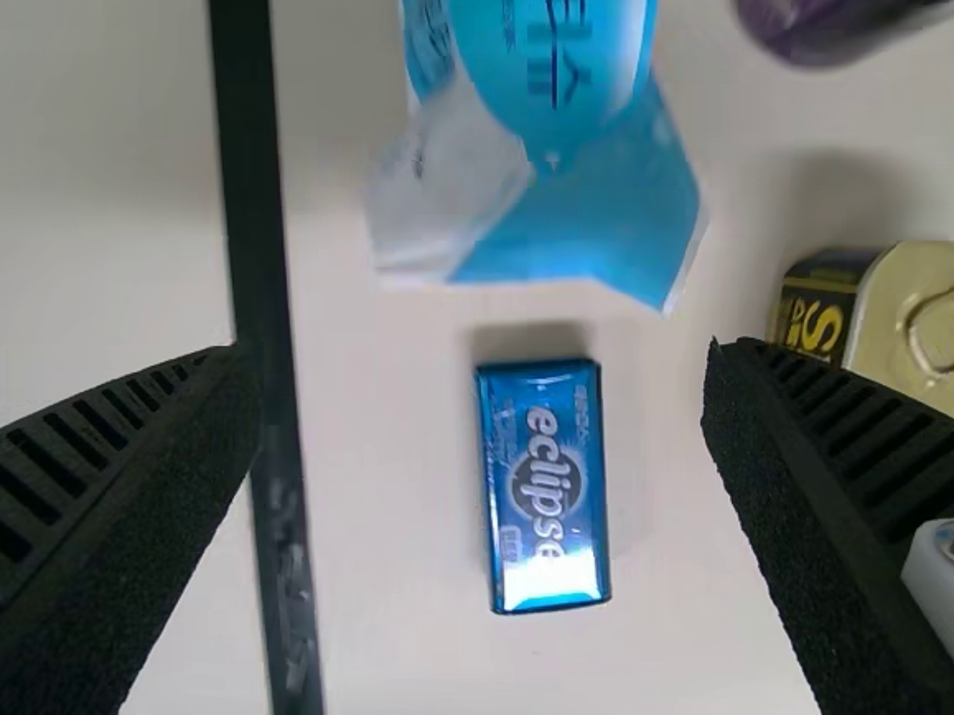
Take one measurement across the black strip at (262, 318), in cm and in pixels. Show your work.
Real size: about 1.6 cm
Edge pixels: (236, 321), (288, 317)
Size in the image = sqrt((288 - 236)^2 + (321 - 317)^2) = 52 px
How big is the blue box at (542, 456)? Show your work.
Real size: about 7.8 cm
Edge pixels: (536, 362), (553, 609)
Size in the image = sqrt((553 - 536)^2 + (609 - 362)^2) = 248 px
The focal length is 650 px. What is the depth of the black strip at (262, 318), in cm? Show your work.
Depth = focal length * real size / size in the image = 650 * 1.6 / 52 = 20.0 cm
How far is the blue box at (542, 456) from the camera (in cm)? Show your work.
Depth = focal length * real size / size in the image = 650 * 7.8 / 248 = 20.4 cm
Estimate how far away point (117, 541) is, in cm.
7.1
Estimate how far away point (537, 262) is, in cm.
16.6
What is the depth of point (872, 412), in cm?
8.8
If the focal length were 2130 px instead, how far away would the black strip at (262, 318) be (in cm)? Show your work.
Depth = focal length * real size / size in the image = 2130 * 1.6 / 52 = 65.5 cm
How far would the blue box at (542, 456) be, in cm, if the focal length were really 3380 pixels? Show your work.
Depth = focal length * real size / size in the image = 3380 * 7.8 / 248 = 106.3 cm
